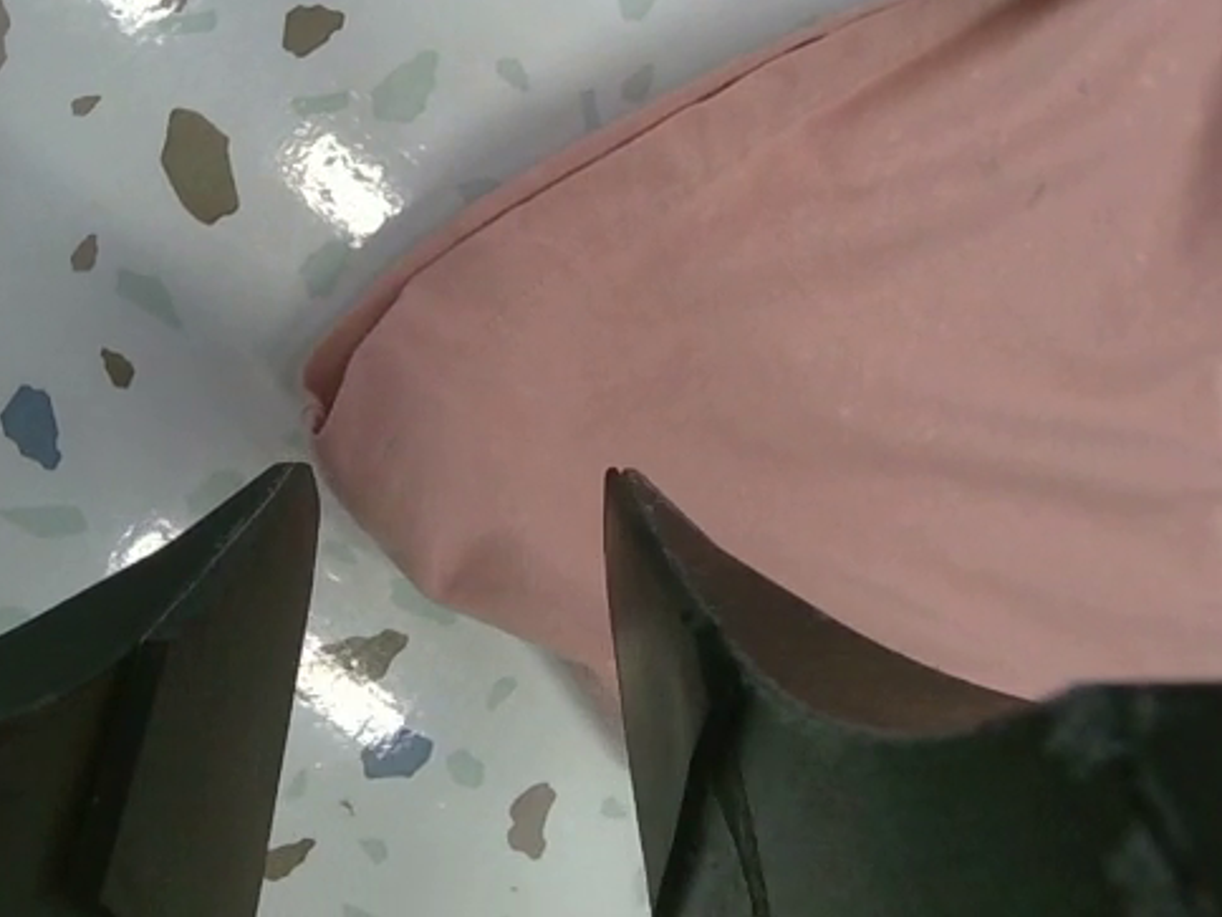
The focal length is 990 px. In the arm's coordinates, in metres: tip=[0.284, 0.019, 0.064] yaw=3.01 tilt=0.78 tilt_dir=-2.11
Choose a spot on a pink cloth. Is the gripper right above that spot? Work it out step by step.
Pink cloth: pixel (930, 296)
Spot straight below the gripper: (369, 409)
Gap right in the image ≈ 0.146 m
Gap up in the image ≈ 0.016 m
Image right, in the arm's axes = (cos(yaw), sin(yaw)) = (cos(3.01), sin(3.01)) = (-0.991, 0.131)
Image up, in the arm's axes = (-sin(yaw), cos(yaw)) = (-0.131, -0.991)
Move = gap right × image right + gap up × image up = 0.146 × (-0.991, 0.131) + 0.016 × (-0.131, -0.991) = (-0.147, 0.003) m
Target = tip + move = (0.284, 0.019) + (-0.147, 0.003) = (0.137, 0.022) m
Length of the move = √((-0.147)² + 0.003²) = 0.147 m
Lined up (within 0.02 m)? 0.147 ≥ 0.02, so no
